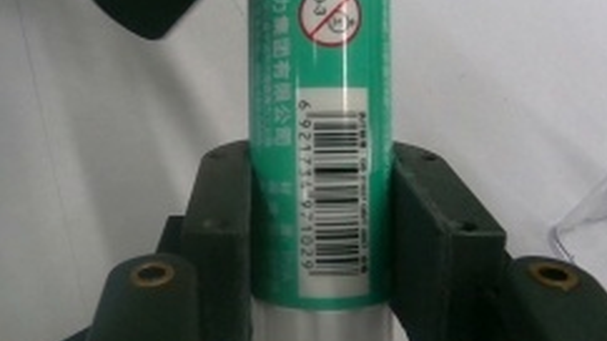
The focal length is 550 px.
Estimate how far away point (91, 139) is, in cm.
19.0
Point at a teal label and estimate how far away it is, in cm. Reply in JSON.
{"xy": [319, 136], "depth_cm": 8.9}
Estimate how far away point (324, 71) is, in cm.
8.8
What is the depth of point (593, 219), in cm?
18.2
